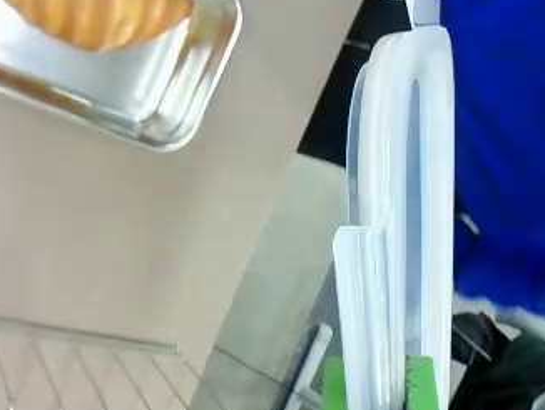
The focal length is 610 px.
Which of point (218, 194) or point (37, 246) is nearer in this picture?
point (37, 246)

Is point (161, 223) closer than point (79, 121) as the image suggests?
No

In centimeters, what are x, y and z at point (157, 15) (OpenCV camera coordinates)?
(-8.0, -12.9, 39.9)

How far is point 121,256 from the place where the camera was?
0.483 meters

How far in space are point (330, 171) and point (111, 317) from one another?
1398 millimetres

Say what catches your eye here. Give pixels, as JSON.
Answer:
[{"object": "clear lid", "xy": [398, 213]}]

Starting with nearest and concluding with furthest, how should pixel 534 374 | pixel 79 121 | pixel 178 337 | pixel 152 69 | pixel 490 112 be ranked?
pixel 79 121, pixel 152 69, pixel 490 112, pixel 178 337, pixel 534 374

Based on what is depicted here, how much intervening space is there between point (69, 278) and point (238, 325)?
1.372 m

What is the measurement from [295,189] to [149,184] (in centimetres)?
130.7

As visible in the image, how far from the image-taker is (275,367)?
1.962 meters

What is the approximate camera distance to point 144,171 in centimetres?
47.2

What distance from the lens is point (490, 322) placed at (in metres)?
2.147

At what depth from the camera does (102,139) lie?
443 mm

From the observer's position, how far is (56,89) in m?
0.408

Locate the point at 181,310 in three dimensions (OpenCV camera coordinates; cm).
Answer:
(-8.2, 9.4, 53.4)

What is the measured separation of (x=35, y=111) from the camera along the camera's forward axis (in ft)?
1.331

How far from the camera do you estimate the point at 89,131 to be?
43.5 cm

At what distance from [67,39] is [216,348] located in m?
1.505
